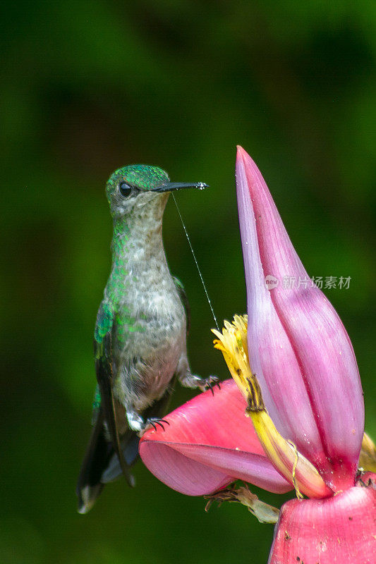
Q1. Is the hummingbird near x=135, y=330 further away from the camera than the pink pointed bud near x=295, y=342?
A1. yes

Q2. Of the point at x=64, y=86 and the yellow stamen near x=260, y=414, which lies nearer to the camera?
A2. That would be the yellow stamen near x=260, y=414.

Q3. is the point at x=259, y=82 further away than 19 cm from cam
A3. yes

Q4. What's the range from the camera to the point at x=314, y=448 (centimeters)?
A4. 23.9 cm.

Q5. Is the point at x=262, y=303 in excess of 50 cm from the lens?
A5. no

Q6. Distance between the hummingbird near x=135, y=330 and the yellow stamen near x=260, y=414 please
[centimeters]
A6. About 6.8 cm.

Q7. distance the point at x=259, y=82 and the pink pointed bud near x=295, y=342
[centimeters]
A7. They're about 21.6 cm apart.

